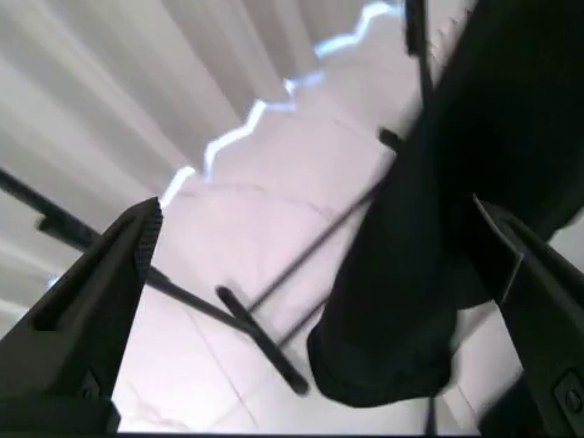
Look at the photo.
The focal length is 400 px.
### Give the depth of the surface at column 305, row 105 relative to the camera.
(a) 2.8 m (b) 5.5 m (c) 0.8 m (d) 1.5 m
d

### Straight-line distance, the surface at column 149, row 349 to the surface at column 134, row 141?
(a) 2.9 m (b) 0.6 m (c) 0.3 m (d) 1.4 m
b

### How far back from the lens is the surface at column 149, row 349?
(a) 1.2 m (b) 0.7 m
a

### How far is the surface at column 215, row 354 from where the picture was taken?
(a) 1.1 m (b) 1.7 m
a

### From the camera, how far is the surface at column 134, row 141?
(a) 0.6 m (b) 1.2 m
b

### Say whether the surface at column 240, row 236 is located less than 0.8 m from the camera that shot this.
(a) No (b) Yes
a

